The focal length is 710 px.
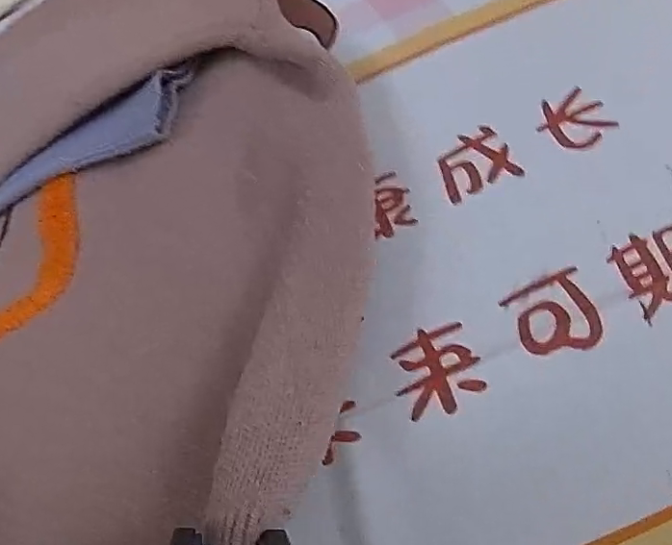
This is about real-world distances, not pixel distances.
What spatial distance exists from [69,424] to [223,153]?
0.382 feet

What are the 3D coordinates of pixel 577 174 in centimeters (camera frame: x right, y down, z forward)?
(7.6, -3.2, 21.6)

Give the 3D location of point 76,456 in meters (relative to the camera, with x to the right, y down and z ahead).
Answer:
(-0.075, 0.053, 0.195)

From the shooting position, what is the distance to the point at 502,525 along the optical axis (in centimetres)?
16.6

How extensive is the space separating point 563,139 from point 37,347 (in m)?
0.193

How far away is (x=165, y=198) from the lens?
0.867 ft

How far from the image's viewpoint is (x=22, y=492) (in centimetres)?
19.1

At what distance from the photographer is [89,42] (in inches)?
13.33

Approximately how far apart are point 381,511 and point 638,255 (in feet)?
0.334

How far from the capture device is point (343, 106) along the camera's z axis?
0.243 meters

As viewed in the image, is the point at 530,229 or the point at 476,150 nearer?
the point at 530,229

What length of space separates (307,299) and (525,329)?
62 millimetres

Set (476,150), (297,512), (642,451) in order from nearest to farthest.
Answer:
(642,451)
(297,512)
(476,150)

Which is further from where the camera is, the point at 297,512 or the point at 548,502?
the point at 297,512

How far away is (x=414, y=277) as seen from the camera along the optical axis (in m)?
0.216

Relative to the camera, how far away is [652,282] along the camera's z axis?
0.615ft

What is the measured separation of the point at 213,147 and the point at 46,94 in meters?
0.112

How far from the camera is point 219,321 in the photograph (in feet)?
0.686

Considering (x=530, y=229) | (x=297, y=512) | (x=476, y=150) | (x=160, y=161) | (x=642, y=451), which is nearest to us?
(x=642, y=451)

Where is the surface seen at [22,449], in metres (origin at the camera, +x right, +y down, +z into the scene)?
(-0.097, 0.054, 0.203)

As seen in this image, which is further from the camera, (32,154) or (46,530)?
(32,154)

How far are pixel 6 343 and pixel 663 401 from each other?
0.728 feet

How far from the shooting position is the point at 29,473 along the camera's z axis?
0.641 feet
